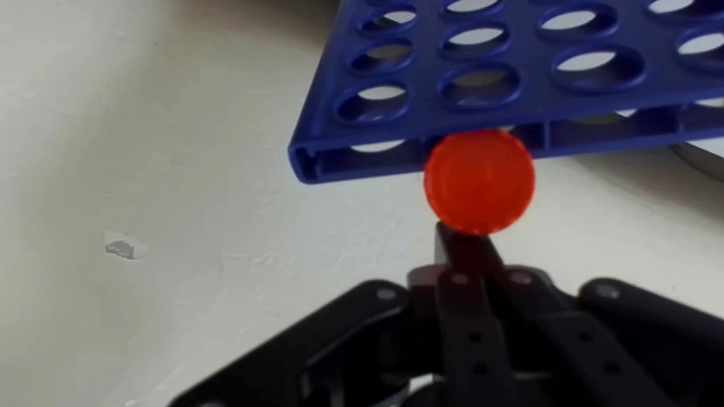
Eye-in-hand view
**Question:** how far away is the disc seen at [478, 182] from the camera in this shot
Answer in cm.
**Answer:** about 15.1 centimeters

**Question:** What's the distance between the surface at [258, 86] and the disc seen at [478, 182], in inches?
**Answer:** about 10.0 inches

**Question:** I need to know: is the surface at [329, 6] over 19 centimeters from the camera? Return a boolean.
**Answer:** true

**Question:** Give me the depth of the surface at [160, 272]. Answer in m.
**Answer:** about 0.254 meters

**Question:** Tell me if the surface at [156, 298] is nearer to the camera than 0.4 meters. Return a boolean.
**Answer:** true

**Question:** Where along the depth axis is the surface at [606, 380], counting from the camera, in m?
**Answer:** about 0.086 meters

